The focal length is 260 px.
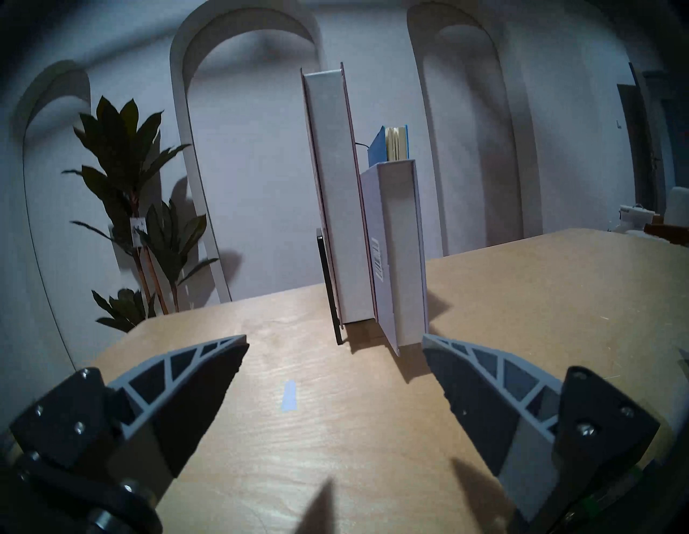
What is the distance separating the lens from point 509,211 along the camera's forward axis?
175.7cm

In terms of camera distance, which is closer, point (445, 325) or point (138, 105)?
point (445, 325)

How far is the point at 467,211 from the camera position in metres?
1.706

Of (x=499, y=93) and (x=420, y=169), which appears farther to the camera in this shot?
(x=499, y=93)

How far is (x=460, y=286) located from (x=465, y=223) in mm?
1471

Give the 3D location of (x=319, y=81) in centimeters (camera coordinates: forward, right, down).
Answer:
(23.4, -1.8, -17.5)

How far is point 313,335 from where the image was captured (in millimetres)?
366

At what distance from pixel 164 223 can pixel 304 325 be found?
1.084 m

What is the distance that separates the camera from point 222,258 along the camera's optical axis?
151.1cm

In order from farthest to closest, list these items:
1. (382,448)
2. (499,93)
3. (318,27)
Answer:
(499,93) > (318,27) > (382,448)

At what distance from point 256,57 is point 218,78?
247 mm

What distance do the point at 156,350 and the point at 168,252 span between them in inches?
34.09

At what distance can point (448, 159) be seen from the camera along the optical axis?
1.624 meters

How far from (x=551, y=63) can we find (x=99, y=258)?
3263mm

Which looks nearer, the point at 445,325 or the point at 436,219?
the point at 445,325

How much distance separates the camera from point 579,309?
0.284 meters

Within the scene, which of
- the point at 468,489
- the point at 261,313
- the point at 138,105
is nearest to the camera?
the point at 468,489

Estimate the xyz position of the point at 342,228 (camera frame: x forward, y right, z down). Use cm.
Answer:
(26.6, 0.5, -3.8)

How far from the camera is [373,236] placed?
0.790 ft

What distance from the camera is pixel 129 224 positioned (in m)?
1.001

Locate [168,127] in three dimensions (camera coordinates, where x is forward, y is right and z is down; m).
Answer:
(1.163, -0.834, -0.677)

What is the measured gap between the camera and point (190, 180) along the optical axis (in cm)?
126.5

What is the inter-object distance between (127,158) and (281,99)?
2.851ft
